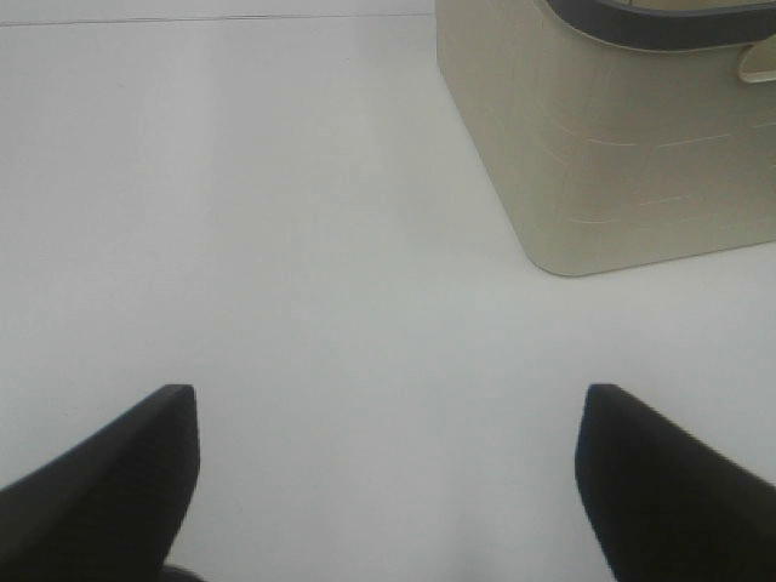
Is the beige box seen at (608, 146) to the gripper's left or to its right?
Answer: right
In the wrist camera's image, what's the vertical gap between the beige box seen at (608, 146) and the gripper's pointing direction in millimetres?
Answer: up by 16
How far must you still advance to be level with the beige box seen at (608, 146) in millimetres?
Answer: 238
